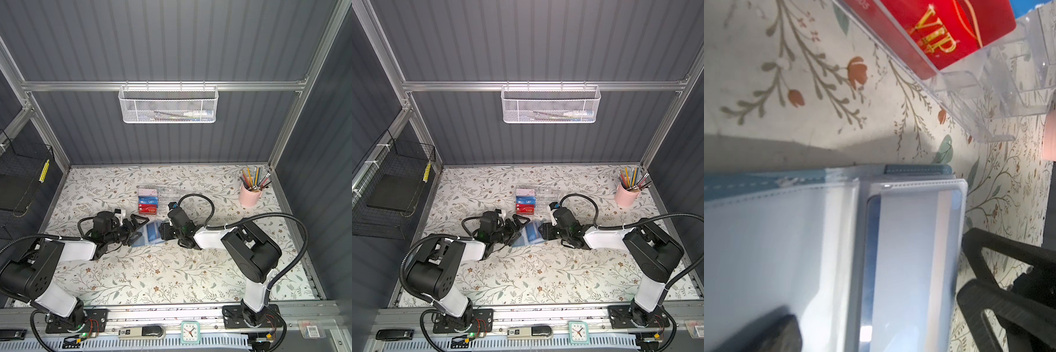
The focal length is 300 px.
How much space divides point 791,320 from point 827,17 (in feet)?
0.314

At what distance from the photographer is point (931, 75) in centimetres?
15.2

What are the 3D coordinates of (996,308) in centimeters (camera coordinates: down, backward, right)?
(6.4, -14.5, 6.0)

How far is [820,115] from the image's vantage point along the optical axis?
0.383 ft

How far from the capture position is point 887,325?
0.133m

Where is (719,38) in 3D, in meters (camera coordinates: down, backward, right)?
(-0.034, -0.089, -0.041)

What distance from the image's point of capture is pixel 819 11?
0.109 meters

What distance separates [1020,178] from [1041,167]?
16.7cm

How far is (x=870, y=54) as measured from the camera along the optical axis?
13.1 cm

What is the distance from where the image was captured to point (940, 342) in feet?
0.518

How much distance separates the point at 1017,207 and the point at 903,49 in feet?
1.082

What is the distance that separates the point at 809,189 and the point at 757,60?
0.039m

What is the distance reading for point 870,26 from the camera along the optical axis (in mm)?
123

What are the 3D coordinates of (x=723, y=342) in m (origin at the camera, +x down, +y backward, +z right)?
(0.040, -0.090, -0.039)

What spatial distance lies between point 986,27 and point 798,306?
0.427 ft

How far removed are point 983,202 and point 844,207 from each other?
0.645 ft

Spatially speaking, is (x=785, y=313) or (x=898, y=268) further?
(x=898, y=268)

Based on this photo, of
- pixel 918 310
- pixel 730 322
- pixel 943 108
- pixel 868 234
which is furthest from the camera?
pixel 943 108

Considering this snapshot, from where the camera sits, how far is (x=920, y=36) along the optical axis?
130 mm

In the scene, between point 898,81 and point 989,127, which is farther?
point 989,127

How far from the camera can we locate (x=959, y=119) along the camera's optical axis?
204 millimetres

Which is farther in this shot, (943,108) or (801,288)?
(943,108)

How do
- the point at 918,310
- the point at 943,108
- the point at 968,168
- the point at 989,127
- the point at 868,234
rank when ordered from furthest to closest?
the point at 989,127, the point at 968,168, the point at 943,108, the point at 918,310, the point at 868,234
